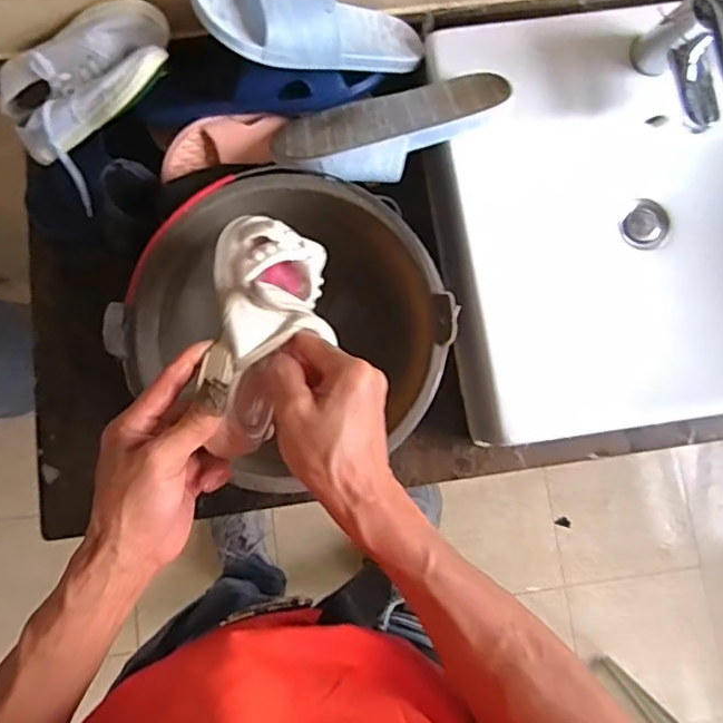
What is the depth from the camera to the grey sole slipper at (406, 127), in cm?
63.6
